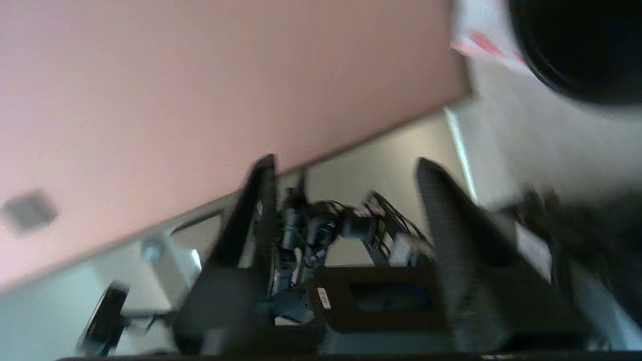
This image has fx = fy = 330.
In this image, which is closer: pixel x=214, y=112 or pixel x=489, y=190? pixel x=214, y=112
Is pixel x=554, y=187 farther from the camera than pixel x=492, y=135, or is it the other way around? pixel x=492, y=135
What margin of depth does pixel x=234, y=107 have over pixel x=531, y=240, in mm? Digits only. 299
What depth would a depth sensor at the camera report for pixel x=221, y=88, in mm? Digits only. 843
